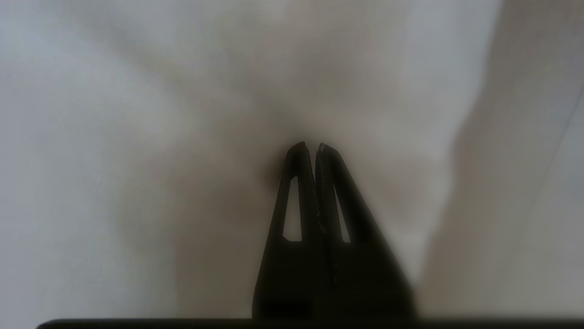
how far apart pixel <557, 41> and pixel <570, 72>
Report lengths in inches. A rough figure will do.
2 inches
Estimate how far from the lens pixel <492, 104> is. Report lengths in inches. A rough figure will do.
20 inches
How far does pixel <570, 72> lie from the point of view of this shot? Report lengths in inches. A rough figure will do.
18 inches
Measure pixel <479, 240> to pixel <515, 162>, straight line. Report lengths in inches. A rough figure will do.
6 inches
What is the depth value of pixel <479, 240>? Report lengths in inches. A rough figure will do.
22 inches
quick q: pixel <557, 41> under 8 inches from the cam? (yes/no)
no
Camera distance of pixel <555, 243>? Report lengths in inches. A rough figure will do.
20 inches
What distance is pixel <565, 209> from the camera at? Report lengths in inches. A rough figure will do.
20 inches
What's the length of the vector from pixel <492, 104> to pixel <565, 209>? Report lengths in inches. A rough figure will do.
9 inches
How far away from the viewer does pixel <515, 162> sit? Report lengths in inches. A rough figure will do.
20 inches
